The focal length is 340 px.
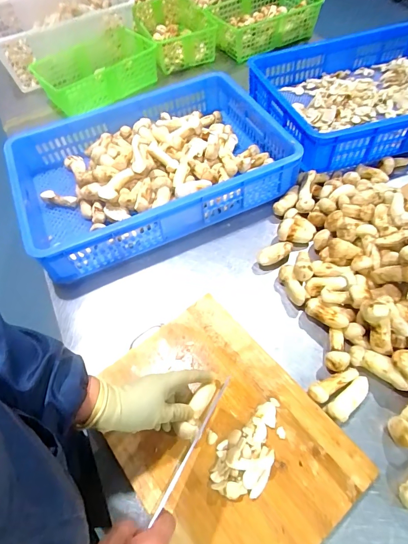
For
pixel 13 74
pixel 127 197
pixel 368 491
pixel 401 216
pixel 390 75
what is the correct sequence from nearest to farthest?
pixel 368 491, pixel 401 216, pixel 127 197, pixel 390 75, pixel 13 74

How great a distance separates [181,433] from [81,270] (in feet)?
1.256

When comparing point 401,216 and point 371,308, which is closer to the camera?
point 371,308

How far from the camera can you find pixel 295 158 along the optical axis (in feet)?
2.374

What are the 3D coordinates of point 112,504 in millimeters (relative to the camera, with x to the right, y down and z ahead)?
(-129, 328, 472)

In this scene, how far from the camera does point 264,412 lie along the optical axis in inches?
19.96

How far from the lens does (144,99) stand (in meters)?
0.908

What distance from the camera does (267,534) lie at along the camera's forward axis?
1.421ft

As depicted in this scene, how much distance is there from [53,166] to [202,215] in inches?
17.91

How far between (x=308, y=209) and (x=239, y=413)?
0.455 meters

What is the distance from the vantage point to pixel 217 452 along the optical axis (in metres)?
0.483

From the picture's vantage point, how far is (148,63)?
109.7 cm

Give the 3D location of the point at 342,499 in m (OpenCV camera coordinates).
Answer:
(0.186, 0.305, 0.445)

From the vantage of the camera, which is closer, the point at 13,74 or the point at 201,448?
the point at 201,448

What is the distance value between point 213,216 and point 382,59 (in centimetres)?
88.6

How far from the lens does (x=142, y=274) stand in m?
0.695

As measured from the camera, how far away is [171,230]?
73.0 cm

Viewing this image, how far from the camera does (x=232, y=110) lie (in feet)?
3.145

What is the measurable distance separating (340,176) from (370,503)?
62.7 cm

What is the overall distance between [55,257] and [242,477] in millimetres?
480

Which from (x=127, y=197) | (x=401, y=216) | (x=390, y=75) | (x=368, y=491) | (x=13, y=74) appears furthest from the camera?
(x=13, y=74)

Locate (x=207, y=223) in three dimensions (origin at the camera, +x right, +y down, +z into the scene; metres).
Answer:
(0.007, -0.109, 0.755)
